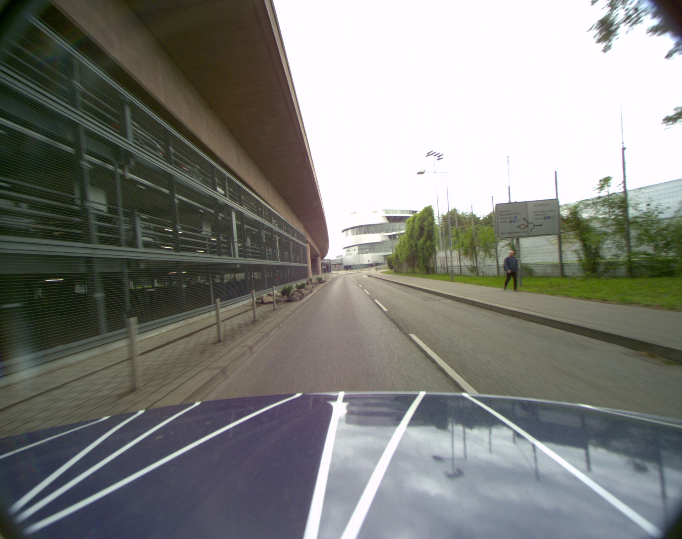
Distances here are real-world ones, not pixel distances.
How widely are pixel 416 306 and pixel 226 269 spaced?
8.23m

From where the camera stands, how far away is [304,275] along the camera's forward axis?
28.0 meters

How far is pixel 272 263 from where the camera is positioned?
16.3m

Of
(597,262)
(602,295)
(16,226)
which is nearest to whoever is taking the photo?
(16,226)

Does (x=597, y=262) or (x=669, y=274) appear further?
(x=597, y=262)

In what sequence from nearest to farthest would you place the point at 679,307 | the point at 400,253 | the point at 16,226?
1. the point at 16,226
2. the point at 679,307
3. the point at 400,253

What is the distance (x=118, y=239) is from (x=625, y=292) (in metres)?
14.8

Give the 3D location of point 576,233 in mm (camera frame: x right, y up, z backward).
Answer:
(12534, 2043, -12818)

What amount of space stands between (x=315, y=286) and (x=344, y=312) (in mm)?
13213

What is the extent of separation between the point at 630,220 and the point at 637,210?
467 millimetres

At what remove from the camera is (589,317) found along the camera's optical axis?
5.91 metres

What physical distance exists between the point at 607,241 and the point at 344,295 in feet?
44.6

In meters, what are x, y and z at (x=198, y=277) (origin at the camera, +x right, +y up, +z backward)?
(-4.84, -0.19, -8.06)

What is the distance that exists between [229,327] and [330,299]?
6813 mm

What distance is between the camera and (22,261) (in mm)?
3715

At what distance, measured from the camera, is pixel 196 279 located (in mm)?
7988

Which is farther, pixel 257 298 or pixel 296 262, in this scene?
pixel 296 262

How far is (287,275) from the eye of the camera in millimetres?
20166

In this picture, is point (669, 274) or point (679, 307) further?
point (669, 274)

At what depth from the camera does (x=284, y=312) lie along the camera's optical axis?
9097 millimetres

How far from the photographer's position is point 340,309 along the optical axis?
10.0 metres

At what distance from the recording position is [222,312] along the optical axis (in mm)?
9407

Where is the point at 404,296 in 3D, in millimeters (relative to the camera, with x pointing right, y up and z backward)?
(3326, -1323, -12904)
